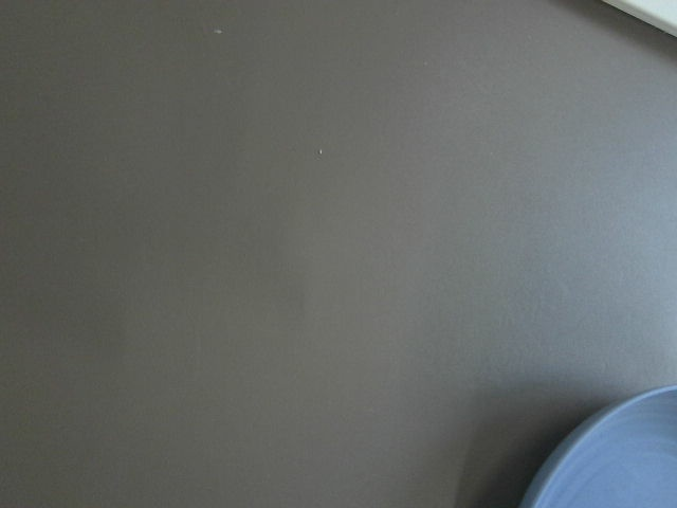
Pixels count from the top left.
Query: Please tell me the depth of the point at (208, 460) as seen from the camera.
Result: Close to 22.5 cm.
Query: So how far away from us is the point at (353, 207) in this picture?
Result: 25.0 cm or so.
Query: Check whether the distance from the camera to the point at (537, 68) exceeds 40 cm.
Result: No.
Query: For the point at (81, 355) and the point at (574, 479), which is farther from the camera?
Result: The point at (574, 479) is more distant.
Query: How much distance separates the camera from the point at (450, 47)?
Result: It's roughly 26.9 cm from the lens.
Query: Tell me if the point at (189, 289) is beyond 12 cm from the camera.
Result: Yes.
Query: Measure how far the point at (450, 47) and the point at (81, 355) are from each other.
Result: Just about 24.0 cm.
